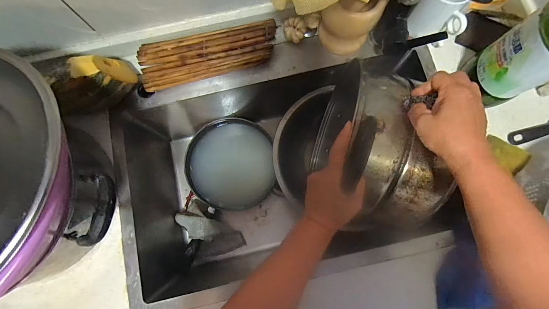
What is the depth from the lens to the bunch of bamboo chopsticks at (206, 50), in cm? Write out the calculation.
Edge pixels: (138, 64), (275, 37)
Physical size parallel to the image plane ≈ 26.8 cm
Size in pixels = √((275 - 138)² + (64 - 37)²) = 140 px
Focal length ≈ 250 px
Distance = focal length · physical size / size in pixels = 250 · 26.8 / 140 = 47.9 cm
